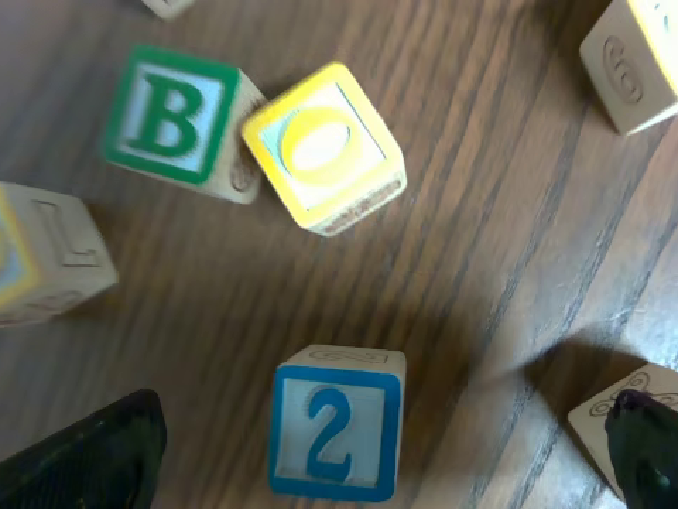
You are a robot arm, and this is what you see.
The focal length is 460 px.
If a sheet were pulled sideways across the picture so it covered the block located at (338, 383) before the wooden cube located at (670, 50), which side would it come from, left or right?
left
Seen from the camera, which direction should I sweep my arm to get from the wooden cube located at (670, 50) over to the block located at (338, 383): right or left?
left
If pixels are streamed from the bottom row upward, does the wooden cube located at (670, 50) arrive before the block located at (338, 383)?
no
